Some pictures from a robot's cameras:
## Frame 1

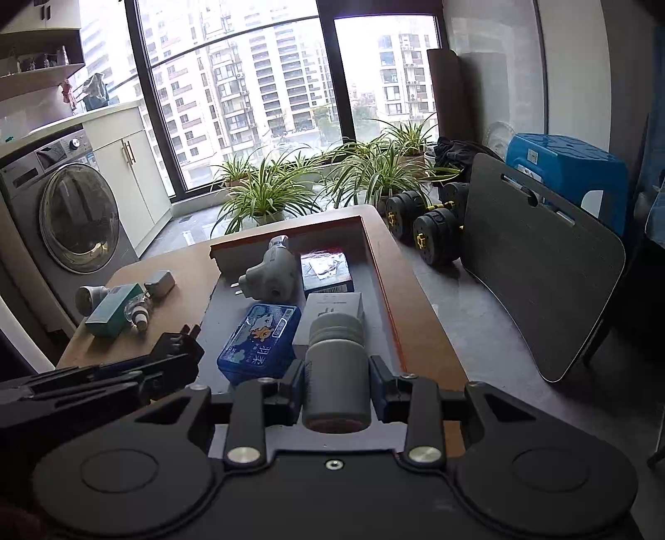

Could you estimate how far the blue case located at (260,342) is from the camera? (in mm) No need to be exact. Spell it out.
two hundred seventy-four millimetres

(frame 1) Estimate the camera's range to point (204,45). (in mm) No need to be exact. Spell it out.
one thousand three hundred fifteen millimetres

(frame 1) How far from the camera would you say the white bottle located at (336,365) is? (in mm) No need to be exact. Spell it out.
one hundred twenty-four millimetres

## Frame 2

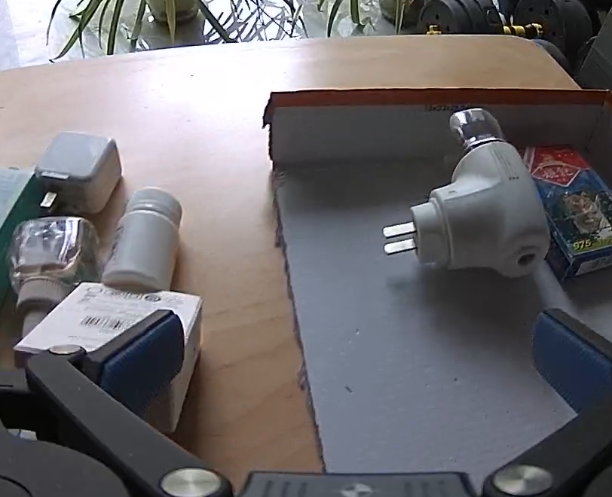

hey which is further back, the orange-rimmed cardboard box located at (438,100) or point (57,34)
point (57,34)

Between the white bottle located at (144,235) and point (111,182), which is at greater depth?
point (111,182)

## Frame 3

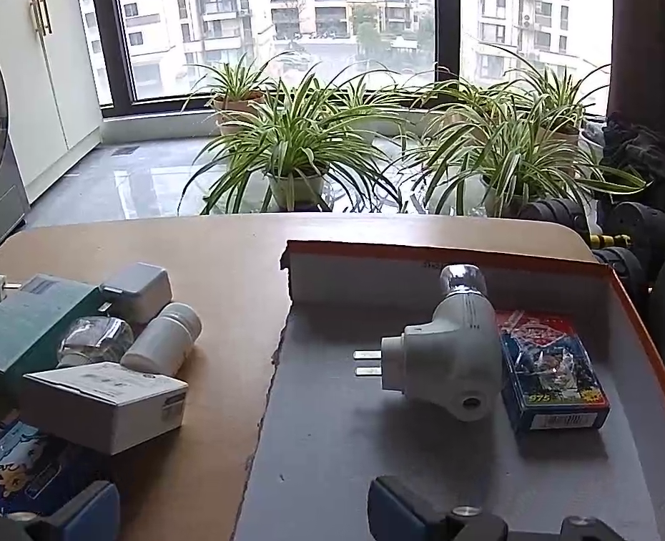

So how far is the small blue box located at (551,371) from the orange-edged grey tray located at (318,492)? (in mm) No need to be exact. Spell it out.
one hundred forty-seven millimetres

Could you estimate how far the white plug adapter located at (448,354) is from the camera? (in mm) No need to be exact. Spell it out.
two hundred fifty-seven millimetres

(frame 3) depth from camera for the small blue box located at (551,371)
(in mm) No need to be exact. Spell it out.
two hundred eighty-one millimetres

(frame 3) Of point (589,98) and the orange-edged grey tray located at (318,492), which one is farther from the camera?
point (589,98)

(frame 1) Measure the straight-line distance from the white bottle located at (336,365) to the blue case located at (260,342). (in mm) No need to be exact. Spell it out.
one hundred sixty-five millimetres

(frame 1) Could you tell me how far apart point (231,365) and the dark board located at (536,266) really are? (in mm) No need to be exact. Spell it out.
six hundred fifty-five millimetres

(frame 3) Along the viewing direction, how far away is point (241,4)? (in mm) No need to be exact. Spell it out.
one thousand six hundred eighty millimetres

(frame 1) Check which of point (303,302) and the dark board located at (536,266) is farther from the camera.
the dark board located at (536,266)

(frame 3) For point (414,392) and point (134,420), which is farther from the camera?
point (414,392)

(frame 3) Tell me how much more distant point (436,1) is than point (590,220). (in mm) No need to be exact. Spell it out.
three hundred seventy-five millimetres

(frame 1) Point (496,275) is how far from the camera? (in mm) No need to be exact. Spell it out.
seven hundred sixty-six millimetres

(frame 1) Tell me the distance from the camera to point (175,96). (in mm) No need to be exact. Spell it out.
one thousand four hundred ninety-six millimetres

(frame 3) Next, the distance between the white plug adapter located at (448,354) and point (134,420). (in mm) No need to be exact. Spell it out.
one hundred fifty-one millimetres

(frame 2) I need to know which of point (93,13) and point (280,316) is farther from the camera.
point (93,13)

